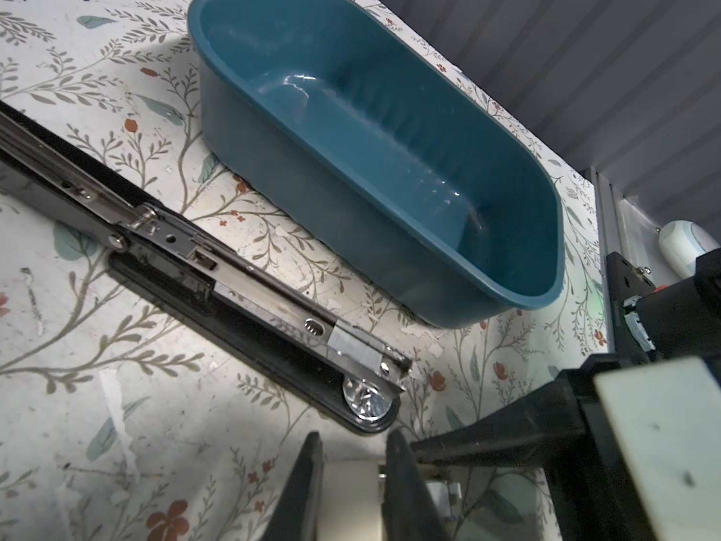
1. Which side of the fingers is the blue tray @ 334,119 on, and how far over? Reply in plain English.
To be in line with the blue tray @ 334,119, the fingertips should slide 1.2 cm to the left.
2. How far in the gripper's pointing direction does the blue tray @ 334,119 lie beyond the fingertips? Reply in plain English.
The blue tray @ 334,119 lies ahead of the gripper tips, along the gripper axis, by 23.4 cm.
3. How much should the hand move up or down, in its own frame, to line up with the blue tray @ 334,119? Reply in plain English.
For the arm to point straight at the blue tray @ 334,119, its up/down shift in the gripper's own frame is 6.7 cm up.
